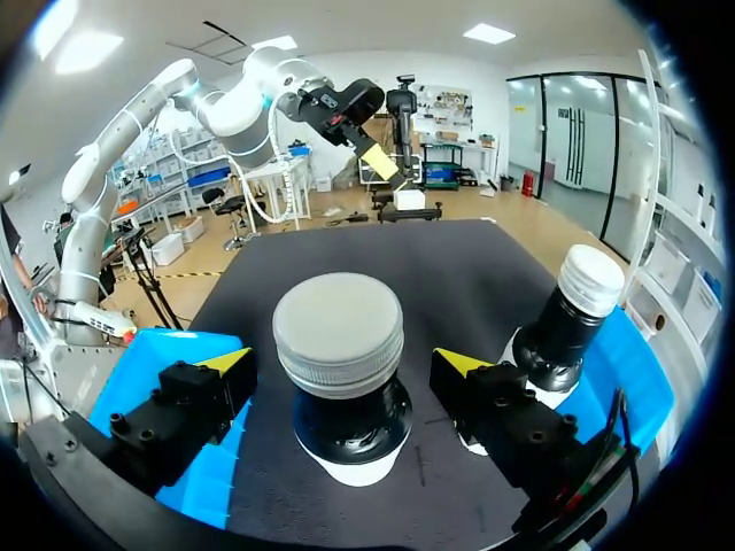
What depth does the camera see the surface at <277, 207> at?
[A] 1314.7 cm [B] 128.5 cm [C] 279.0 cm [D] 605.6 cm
[C] 279.0 cm
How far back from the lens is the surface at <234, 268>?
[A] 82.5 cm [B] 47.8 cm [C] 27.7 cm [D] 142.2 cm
[B] 47.8 cm
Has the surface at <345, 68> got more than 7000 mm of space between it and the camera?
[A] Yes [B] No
[B] No
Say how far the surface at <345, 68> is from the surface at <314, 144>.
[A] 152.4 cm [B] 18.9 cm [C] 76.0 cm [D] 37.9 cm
[A] 152.4 cm
